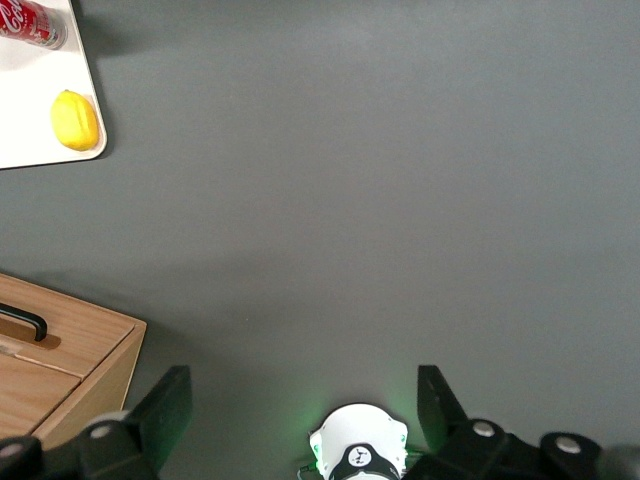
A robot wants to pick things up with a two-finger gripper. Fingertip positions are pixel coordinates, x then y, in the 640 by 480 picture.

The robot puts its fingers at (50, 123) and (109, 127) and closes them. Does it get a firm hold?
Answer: Yes

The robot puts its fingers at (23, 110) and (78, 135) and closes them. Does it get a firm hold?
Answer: No

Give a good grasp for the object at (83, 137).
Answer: [[50, 124], [109, 123]]

